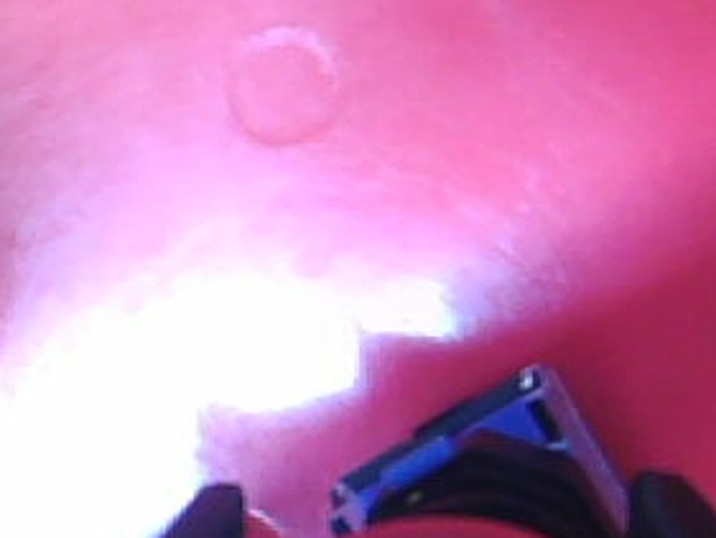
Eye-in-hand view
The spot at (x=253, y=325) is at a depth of 16.9 cm.
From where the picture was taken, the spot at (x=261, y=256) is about 16.8 cm away.
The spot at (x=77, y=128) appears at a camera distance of 17.0 cm.
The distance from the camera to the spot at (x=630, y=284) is 16.2 cm.
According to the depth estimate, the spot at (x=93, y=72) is 17.0 cm from the camera.
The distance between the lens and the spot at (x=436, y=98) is 16.4 cm.
